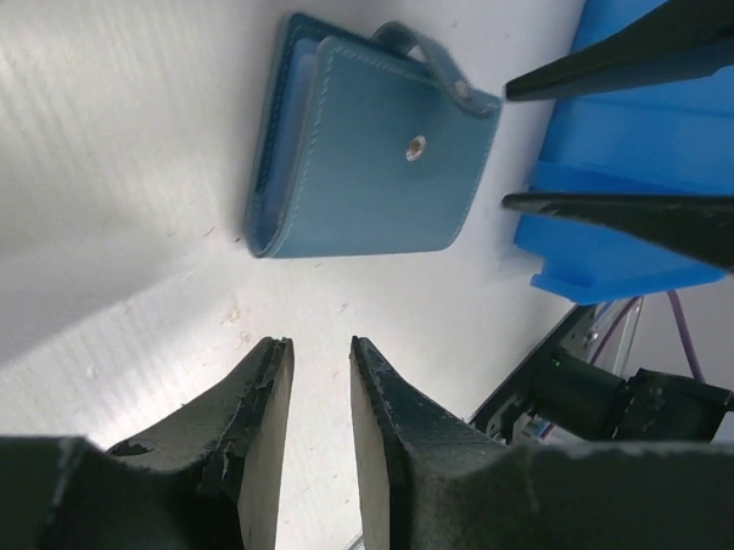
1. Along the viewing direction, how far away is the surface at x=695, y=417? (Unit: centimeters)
39.0 centimeters
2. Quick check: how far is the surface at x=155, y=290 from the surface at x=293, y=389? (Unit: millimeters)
90 millimeters
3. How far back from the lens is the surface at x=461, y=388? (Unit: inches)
14.5 inches
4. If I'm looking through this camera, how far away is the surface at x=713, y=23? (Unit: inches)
4.7 inches
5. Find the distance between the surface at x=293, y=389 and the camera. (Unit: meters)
0.230 meters
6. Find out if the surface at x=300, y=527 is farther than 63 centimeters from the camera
No
